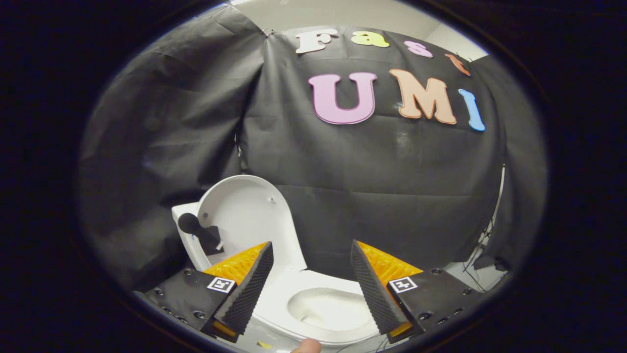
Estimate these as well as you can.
> which one is more distant the point at (x=367, y=99) or the point at (x=191, y=113)
point at (x=367, y=99)
> What is the depth value of the point at (x=362, y=237)? (Unit: cm) Digits only.
66.0
> camera to the point at (x=344, y=63) distance pls
(Unit: cm) Digits only.
55.8
